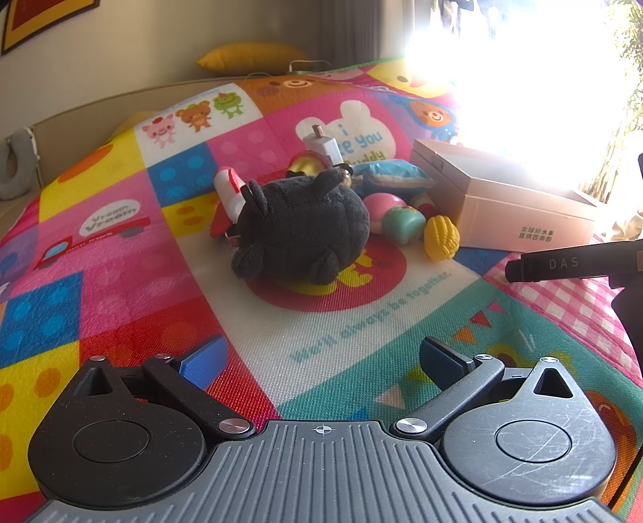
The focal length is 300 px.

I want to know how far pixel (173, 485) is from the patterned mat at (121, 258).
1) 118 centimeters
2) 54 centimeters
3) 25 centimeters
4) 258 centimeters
3)
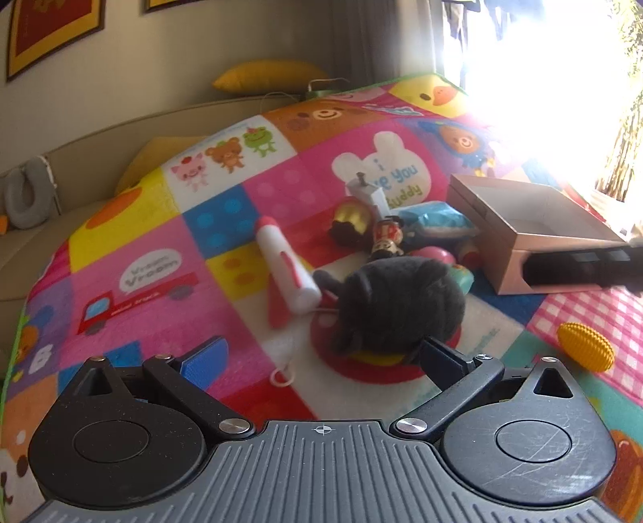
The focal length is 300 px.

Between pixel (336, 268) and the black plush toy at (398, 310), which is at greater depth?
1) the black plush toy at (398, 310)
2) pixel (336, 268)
2)
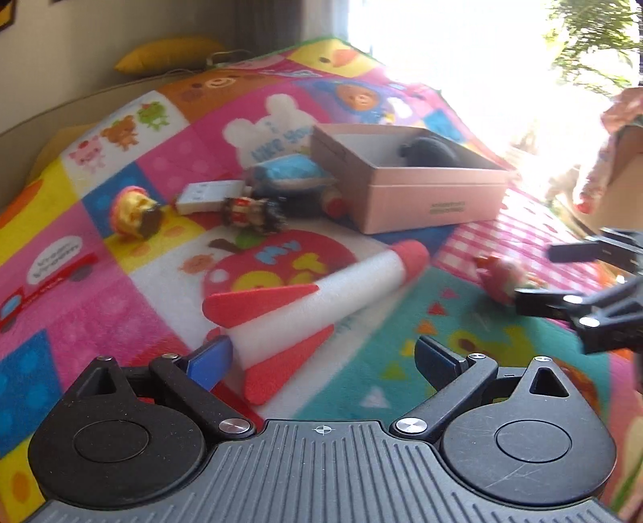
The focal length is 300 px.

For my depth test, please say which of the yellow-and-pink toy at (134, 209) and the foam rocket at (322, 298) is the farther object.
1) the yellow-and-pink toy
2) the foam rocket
1)
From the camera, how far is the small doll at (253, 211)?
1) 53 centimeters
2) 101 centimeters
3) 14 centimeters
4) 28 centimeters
4)
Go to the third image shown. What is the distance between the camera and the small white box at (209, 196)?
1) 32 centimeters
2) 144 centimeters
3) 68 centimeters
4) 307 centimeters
1)
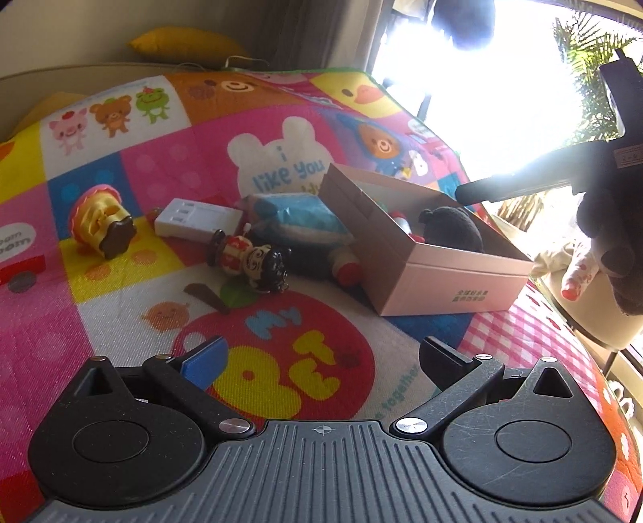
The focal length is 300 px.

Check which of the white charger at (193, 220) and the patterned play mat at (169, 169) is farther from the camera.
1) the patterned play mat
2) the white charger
1)
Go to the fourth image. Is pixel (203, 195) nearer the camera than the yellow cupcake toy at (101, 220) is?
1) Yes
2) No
2)
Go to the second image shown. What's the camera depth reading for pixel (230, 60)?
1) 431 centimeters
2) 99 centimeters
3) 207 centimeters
2)
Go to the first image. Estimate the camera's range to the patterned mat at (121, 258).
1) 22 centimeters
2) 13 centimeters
1)
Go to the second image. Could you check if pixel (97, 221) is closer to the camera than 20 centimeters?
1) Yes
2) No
2)
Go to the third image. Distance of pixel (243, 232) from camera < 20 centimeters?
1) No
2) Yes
1)
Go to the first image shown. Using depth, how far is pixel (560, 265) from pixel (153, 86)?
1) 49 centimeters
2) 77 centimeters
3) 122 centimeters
3)
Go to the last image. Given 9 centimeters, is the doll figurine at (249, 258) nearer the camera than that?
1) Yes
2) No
2)
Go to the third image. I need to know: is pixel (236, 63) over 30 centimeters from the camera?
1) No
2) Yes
2)
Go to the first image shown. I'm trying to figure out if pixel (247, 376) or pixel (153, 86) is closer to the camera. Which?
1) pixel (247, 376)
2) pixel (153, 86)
1)
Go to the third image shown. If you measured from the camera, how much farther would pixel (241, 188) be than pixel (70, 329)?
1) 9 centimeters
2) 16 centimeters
2)
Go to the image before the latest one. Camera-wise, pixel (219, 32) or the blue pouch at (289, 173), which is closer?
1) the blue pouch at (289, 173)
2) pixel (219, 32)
1)
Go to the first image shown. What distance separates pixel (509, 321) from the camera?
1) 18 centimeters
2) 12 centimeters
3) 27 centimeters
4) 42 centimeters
1)
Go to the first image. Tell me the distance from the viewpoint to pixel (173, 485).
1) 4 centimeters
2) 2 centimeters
1)
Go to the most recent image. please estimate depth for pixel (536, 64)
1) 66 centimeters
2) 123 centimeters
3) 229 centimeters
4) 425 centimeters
2)
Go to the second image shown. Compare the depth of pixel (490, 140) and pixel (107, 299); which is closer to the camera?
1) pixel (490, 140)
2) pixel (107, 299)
2)
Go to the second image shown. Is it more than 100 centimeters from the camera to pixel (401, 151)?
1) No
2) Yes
1)
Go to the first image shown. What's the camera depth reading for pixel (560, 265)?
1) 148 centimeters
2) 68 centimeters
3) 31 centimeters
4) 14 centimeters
4)
